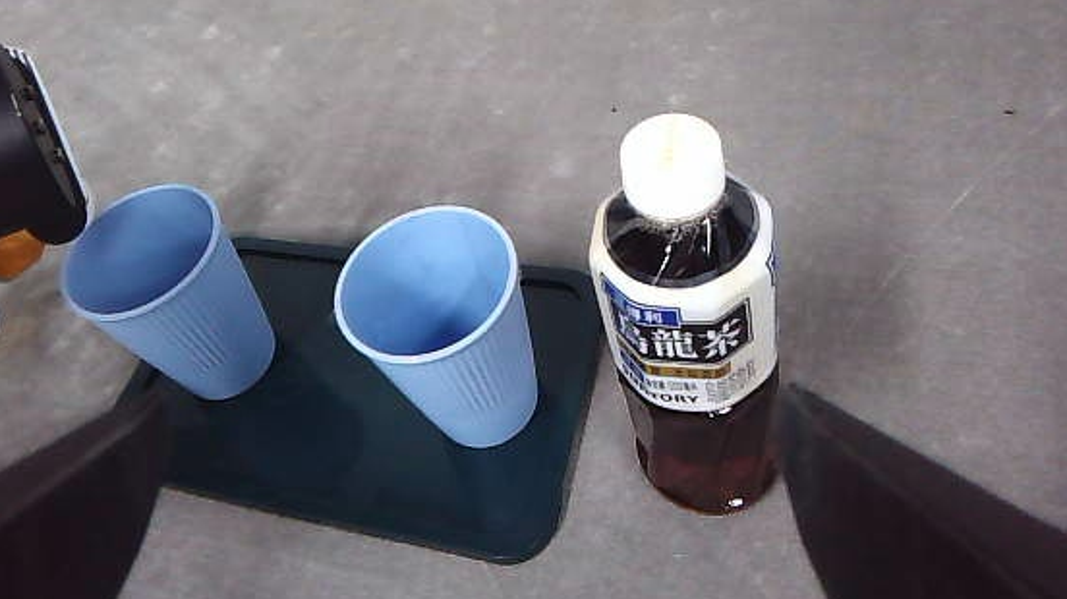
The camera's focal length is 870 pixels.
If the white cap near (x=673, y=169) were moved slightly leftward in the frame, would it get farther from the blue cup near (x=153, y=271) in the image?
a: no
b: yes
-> a
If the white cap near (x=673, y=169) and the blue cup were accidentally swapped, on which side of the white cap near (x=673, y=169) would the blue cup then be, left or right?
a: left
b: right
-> b
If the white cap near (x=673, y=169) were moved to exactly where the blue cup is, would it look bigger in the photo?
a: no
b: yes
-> a
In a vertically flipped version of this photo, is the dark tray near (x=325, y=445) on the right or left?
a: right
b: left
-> b
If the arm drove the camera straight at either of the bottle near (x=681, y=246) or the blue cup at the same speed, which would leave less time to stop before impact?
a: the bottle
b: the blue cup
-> a
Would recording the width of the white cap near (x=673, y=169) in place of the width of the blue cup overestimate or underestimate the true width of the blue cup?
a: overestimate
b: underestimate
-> b
